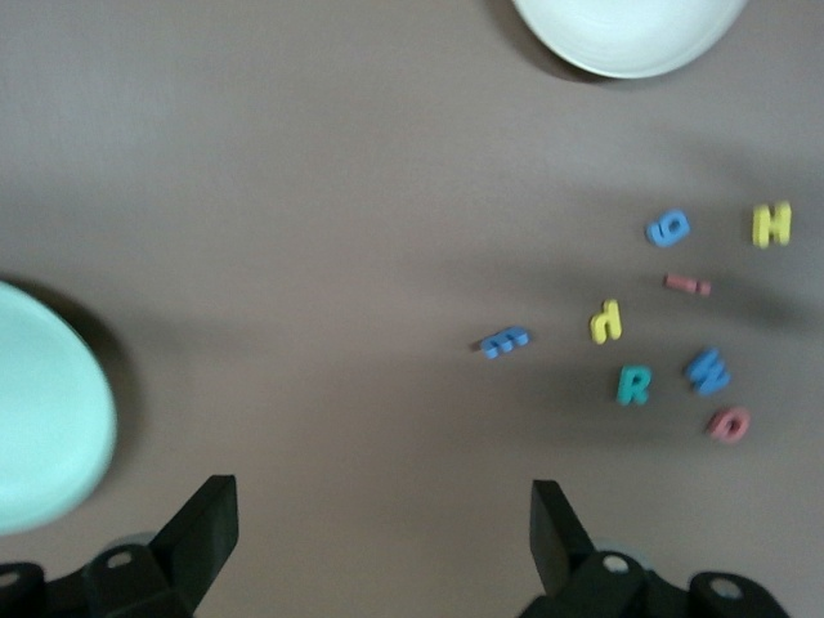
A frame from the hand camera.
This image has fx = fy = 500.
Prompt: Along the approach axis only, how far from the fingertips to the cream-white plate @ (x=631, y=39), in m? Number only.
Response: 0.234

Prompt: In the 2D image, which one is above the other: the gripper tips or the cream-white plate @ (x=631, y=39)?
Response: the cream-white plate @ (x=631, y=39)

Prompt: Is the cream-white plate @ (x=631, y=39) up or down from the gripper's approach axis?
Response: up

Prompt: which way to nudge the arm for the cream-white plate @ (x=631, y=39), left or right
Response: right

